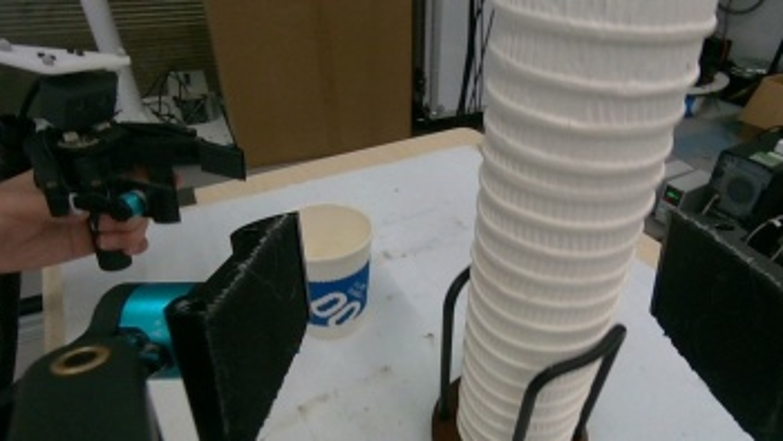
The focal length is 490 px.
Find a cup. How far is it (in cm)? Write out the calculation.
Pixel: (336, 224)
Edge pixels: (335, 204), (335, 336)
Apparent size = 336 - 204 = 132 px
Real size ≈ 10.8 cm
Distance = focal length * real size / apparent size = 490 * 10.8 / 132 = 40.1 cm
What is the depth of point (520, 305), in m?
0.223
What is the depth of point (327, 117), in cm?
200.2
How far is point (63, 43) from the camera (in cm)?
210.3
